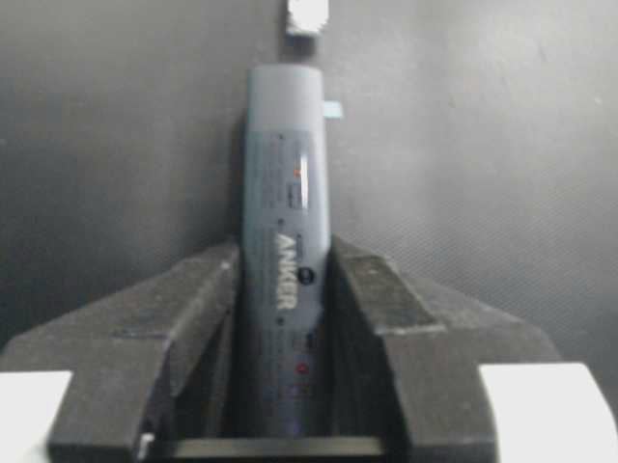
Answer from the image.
distance from camera to pixel (32, 289) (cm)	14.5
pixel (266, 338) camera range (cm)	14.3
pixel (25, 302) observed depth (cm)	14.4
depth reading for pixel (287, 422) (cm)	13.7
est. distance pixel (66, 201) to pixel (32, 289) (cm)	2.3
pixel (70, 302) depth (cm)	14.5
spatial distance pixel (287, 422) to pixel (66, 301) (cm)	5.9
